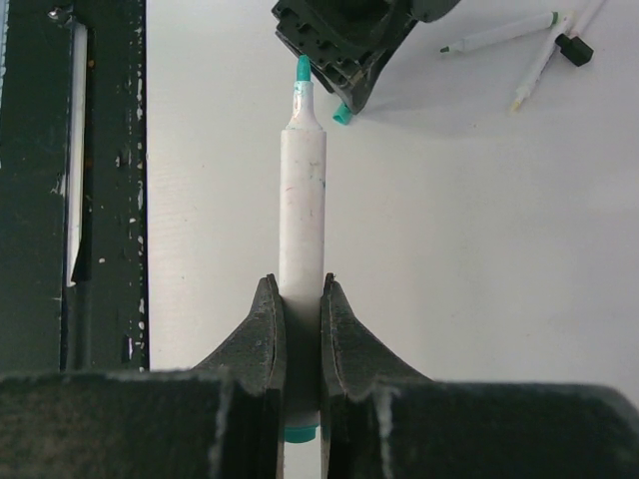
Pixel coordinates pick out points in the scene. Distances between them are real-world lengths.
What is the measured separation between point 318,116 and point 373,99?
0.051 metres

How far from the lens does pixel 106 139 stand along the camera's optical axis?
353 millimetres

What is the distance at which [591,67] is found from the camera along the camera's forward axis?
38.2 centimetres

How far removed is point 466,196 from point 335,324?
0.282 meters

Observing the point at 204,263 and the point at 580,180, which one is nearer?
the point at 204,263

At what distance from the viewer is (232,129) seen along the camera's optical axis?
0.359 m

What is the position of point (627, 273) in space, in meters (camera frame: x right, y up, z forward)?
(0.243, -0.027, 0.341)

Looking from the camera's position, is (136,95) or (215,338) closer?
(215,338)

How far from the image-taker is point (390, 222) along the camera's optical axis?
1.132 ft

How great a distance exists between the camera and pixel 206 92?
0.367 metres

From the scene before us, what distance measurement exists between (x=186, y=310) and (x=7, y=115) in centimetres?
22.7

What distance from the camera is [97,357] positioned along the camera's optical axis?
31.3cm

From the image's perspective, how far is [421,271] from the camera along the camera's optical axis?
33.7 centimetres

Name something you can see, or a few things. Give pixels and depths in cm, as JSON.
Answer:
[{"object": "pen", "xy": [303, 179], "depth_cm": 11.5}]

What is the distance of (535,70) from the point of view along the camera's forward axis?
14.63 inches

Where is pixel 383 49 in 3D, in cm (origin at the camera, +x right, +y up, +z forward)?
(4.1, 12.2, 27.5)

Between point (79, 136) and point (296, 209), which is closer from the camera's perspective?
point (296, 209)

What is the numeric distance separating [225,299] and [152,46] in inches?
9.24
